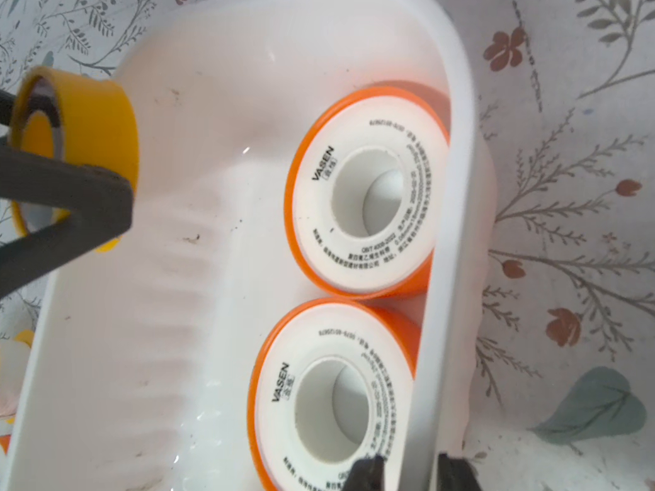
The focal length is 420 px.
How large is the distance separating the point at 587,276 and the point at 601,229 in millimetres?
15

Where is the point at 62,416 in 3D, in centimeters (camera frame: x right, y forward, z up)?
(-10.2, 19.2, -6.3)

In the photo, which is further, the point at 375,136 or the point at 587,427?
the point at 375,136

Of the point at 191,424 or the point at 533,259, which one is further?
the point at 191,424

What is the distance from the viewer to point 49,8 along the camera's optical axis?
16.57 inches

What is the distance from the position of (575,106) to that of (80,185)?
0.156m

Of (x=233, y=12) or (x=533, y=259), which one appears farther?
(x=233, y=12)

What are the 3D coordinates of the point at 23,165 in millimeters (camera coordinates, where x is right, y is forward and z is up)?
(-71, 118, 18)

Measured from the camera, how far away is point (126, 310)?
0.669 feet

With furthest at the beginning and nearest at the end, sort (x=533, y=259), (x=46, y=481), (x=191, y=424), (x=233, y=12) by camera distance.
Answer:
(x=191, y=424) > (x=46, y=481) > (x=233, y=12) > (x=533, y=259)

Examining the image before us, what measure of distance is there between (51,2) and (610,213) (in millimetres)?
479

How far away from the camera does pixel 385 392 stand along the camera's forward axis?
0.137 m

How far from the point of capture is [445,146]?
0.136 meters

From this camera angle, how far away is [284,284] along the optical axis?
7.89 inches

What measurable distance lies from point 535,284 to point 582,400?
0.037 meters

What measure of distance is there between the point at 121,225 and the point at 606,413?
158 mm

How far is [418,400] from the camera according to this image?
88 millimetres

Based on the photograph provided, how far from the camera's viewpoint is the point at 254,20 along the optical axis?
0.161 m

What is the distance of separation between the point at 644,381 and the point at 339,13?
14.6 centimetres

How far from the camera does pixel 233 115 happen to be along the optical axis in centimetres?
20.7

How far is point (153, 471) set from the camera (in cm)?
21.4

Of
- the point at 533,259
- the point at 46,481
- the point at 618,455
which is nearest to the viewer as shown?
the point at 618,455

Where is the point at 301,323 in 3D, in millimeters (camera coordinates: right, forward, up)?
(-8, 160, -27)
